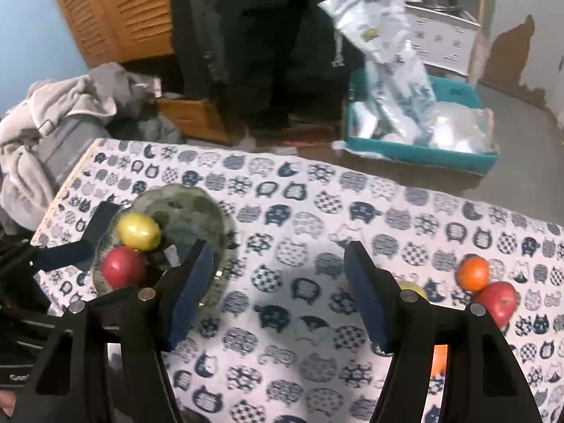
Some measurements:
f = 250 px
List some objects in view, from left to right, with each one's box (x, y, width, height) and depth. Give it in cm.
- green glass plate: [90, 184, 145, 121], 41.4 cm
- red apple: [101, 246, 44, 43], 29.9 cm
- yellow lemon: [117, 211, 44, 40], 34.5 cm
- teal plastic bin: [346, 69, 152, 106], 54.8 cm
- white patterned box: [406, 5, 74, 71], 49.0 cm
- white plastic bag: [421, 102, 74, 51], 44.4 cm
- orange fruit: [455, 255, 35, 37], 24.1 cm

